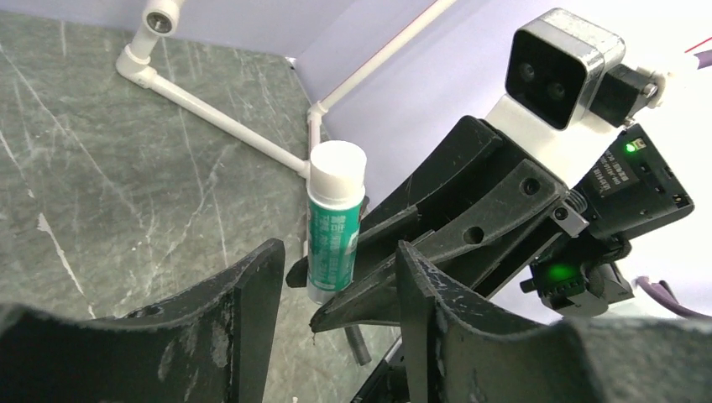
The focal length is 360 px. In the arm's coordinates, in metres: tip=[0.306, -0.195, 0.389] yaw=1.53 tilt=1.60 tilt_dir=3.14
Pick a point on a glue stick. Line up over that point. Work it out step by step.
Glue stick: pixel (337, 170)
Spot straight below the gripper: (70, 400)
Offset right in the picture: about -0.033 m (measured in the arm's xy plane; from this camera angle, the point appears right of the landing spot)
Offset up in the picture: about -0.004 m
Picture right, in the arm's axes = (cos(yaw), sin(yaw)) = (cos(1.53), sin(1.53)) = (0.041, 0.999)
Picture up, in the arm's axes = (-sin(yaw), cos(yaw)) = (-0.999, 0.041)
Move = offset right * picture right + offset up * picture up = -0.033 * (0.041, 0.999) + (-0.004) * (-0.999, 0.041) = (0.003, -0.033) m
Goal = tip + move = (0.306, -0.195) + (0.003, -0.033) = (0.309, -0.228) m
Distance to move = sqrt(0.003^2 + (-0.033)^2) = 0.033 m
Lined up already (within 0.02 m)? 0.033 >= 0.02, so no
